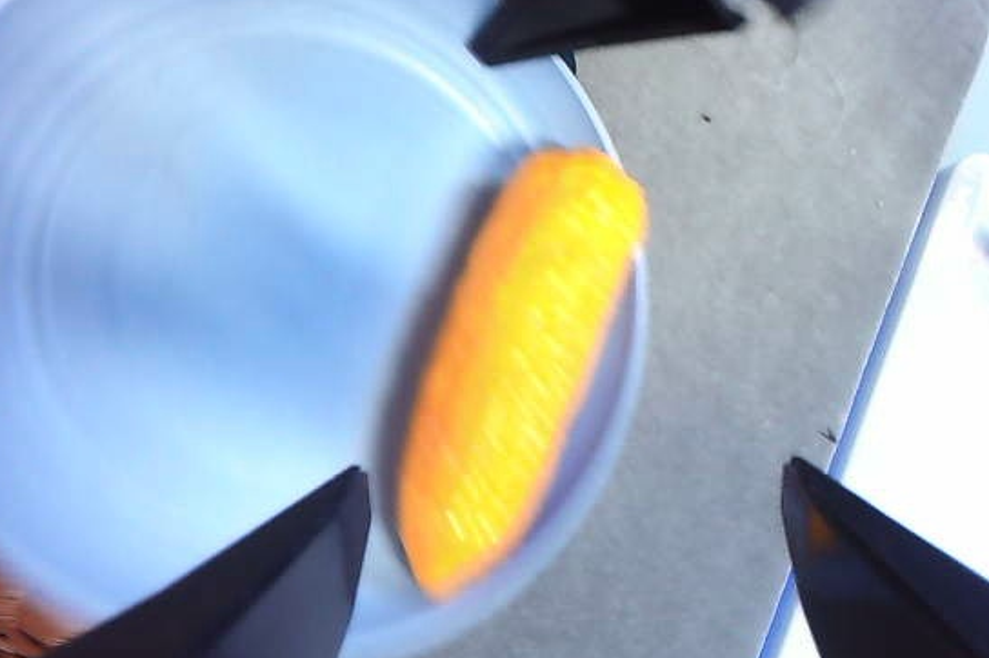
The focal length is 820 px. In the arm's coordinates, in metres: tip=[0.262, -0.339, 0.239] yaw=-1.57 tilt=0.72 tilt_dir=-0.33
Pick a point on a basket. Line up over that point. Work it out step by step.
Basket: pixel (6, 637)
Where the gripper would land: (459, 520)
Error right in the image ≈ -0.119 m
Error up in the image ≈ -0.030 m
Image right, in the arm's axes = (cos(yaw), sin(yaw)) = (cos(-1.57), sin(-1.57)) = (0.001, -1.000)
Image up, in the arm's axes = (-sin(yaw), cos(yaw)) = (1.000, 0.001)
Move = error right × image right + error up × image up = -0.119 × (0.001, -1.000) + (-0.030) × (1.000, 0.001) = (-0.030, 0.119) m
Target = tip + move = (0.262, -0.339) + (-0.030, 0.119) = (0.232, -0.220) m
Distance to move = √((-0.030)² + 0.119²) = 0.123 m
Lined up already (within 0.02 m)? 0.123 ≥ 0.02, so no
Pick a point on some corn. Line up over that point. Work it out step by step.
Corn: pixel (520, 360)
Where the gripper would land: (459, 520)
Error right in the image ≈ 0.015 m
Error up in the image ≈ 0.047 m
Image right, in the arm's axes = (cos(yaw), sin(yaw)) = (cos(-1.57), sin(-1.57)) = (0.001, -1.000)
Image up, in the arm's axes = (-sin(yaw), cos(yaw)) = (1.000, 0.001)
Move = error right × image right + error up × image up = 0.015 × (0.001, -1.000) + 0.047 × (1.000, 0.001) = (0.047, -0.015) m
Target = tip + move = (0.262, -0.339) + (0.047, -0.015) = (0.309, -0.354) m
Distance to move = √(0.047² + (-0.015)²) = 0.049 m
Lined up already (within 0.02 m)? 0.049 ≥ 0.02, so no
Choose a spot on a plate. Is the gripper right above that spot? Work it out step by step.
Plate: pixel (204, 268)
Where the gripper would land: (459, 520)
Error right in the image ≈ -0.076 m
Error up in the image ≈ 0.068 m
Image right, in the arm's axes = (cos(yaw), sin(yaw)) = (cos(-1.57), sin(-1.57)) = (0.001, -1.000)
Image up, in the arm's axes = (-sin(yaw), cos(yaw)) = (1.000, 0.001)
Move = error right × image right + error up × image up = -0.076 × (0.001, -1.000) + 0.068 × (1.000, 0.001) = (0.068, 0.076) m
Target = tip + move = (0.262, -0.339) + (0.068, 0.076) = (0.330, -0.263) m
Distance to move = √(0.068² + 0.076²) = 0.102 m
Lined up (within 0.02 m)? 0.102 ≥ 0.02, so no
